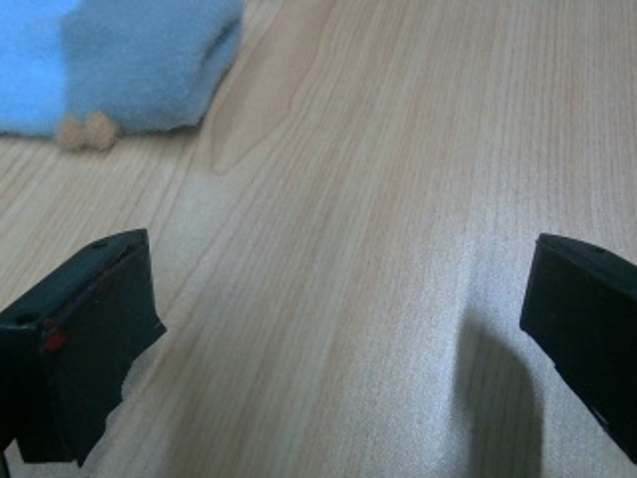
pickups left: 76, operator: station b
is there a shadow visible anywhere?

yes, near the bottom right

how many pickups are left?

76 pickups

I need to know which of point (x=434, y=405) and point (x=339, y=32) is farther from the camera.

Point (x=339, y=32).

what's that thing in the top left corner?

it's a soft, fuzzy piece of blue fabric with a couple of tan tufts at its edge.

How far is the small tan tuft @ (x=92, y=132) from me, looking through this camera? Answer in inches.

Approx. 5.1 in.

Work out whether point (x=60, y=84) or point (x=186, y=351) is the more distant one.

Point (x=60, y=84).

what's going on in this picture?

two dark gripper jaws are held open over a light wood-grain surface, with some fuzzy blue fabric lying off to one side.

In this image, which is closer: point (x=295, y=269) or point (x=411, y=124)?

Point (x=295, y=269).

